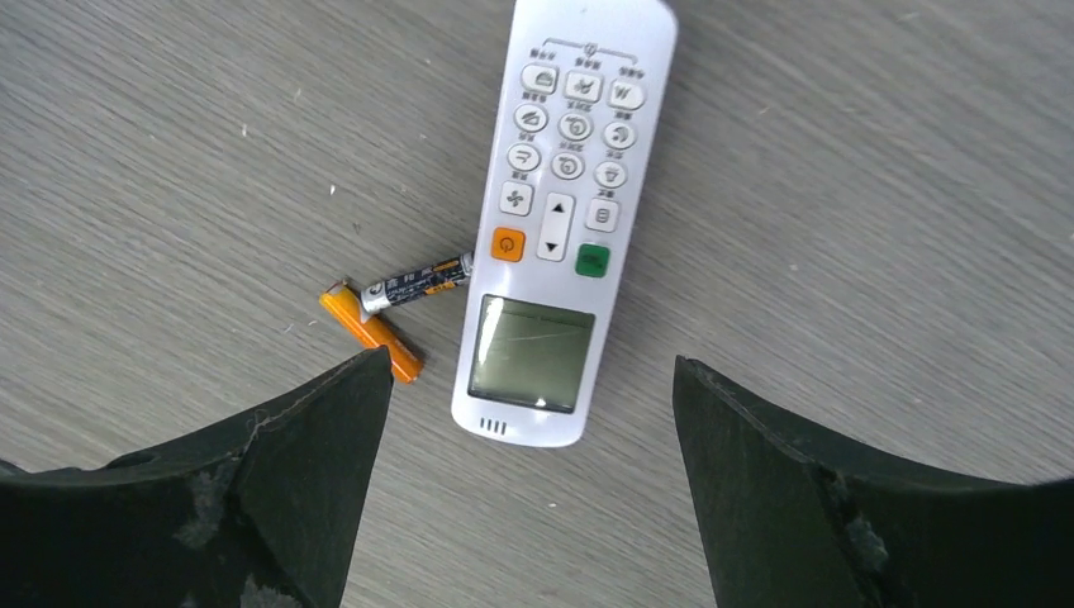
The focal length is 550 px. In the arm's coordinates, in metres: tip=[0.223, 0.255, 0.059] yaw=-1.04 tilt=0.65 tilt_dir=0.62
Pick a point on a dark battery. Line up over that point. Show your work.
Dark battery: at (445, 275)
Spot straight below the gripper: (536, 338)
Offset right in the image ~ -0.031 m
Offset up in the image ~ 0.018 m
Image right, in the arm's axes = (cos(yaw), sin(yaw)) = (cos(-1.04), sin(-1.04)) = (0.506, -0.862)
Image up, in the arm's axes = (-sin(yaw), cos(yaw)) = (0.862, 0.506)
Move = offset right * image right + offset up * image up = -0.031 * (0.506, -0.862) + 0.018 * (0.862, 0.506) = (0.000, 0.036) m
New position = tip + move = (0.223, 0.255) + (0.000, 0.036) = (0.223, 0.291) m
Distance to move = sqrt(0.000**2 + 0.036**2) = 0.036 m
Already lined up (within 0.02 m)? 0.036 >= 0.02, so no
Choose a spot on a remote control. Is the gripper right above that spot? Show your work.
Remote control: at (590, 47)
Spot straight below the gripper: (536, 338)
Offset right in the image ~ 0.016 m
Offset up in the image ~ 0.086 m
Image right, in the arm's axes = (cos(yaw), sin(yaw)) = (cos(-1.04), sin(-1.04)) = (0.506, -0.862)
Image up, in the arm's axes = (-sin(yaw), cos(yaw)) = (0.862, 0.506)
Move = offset right * image right + offset up * image up = 0.016 * (0.506, -0.862) + 0.086 * (0.862, 0.506) = (0.082, 0.030) m
New position = tip + move = (0.223, 0.255) + (0.082, 0.030) = (0.305, 0.285) m
Distance to move = sqrt(0.082**2 + 0.030**2) = 0.087 m
Lined up (within 0.02 m)? 0.087 >= 0.02, so no
